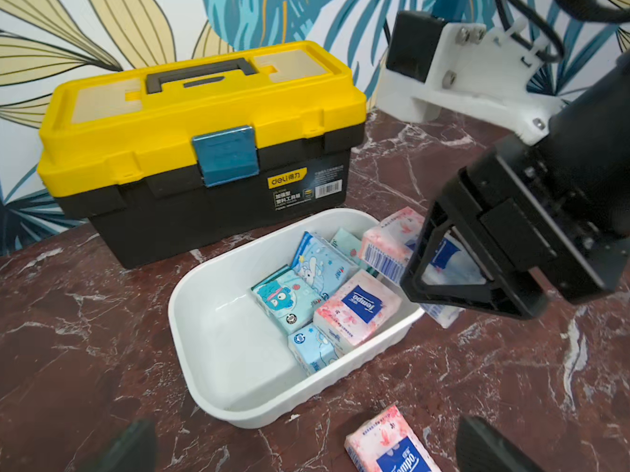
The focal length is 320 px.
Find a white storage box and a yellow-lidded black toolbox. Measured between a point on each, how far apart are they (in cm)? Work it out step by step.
White storage box: pixel (247, 383), depth: about 31.9 cm
Yellow-lidded black toolbox: pixel (194, 151), depth: about 33.8 cm
Offset across the image: about 23.2 cm
Depth offset = 33.8 - 31.9 = 1.9 cm
Total distance = sqrt(offset across the image^2 + depth offset^2) = sqrt(23.2^2 + 1.9^2) = 23.3 cm
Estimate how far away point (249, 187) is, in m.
0.41
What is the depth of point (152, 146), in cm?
32.4
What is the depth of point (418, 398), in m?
0.31
